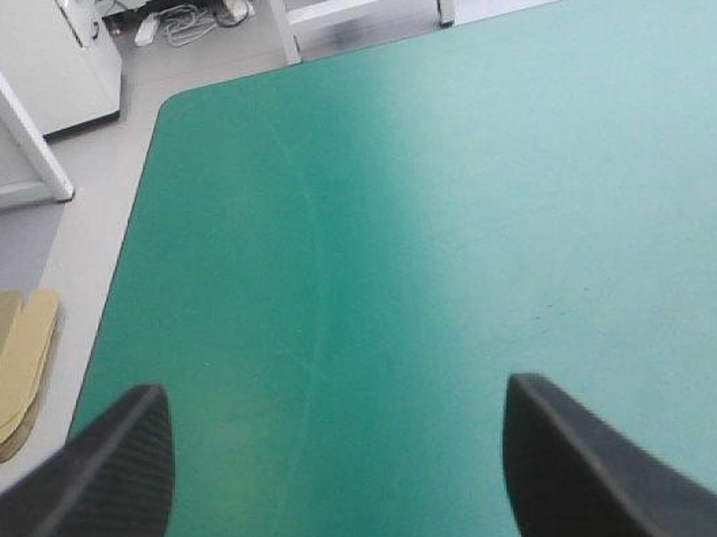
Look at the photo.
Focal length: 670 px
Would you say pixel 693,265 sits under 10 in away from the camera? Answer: No.
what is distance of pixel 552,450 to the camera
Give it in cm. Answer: 9.8 cm from the camera.
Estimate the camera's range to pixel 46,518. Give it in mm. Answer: About 76 mm from the camera.
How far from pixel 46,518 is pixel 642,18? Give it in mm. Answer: Close to 655 mm.
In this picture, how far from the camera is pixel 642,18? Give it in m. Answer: The camera is 0.608 m from pixel 642,18.
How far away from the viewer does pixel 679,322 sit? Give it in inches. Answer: Approximately 16.8 in.
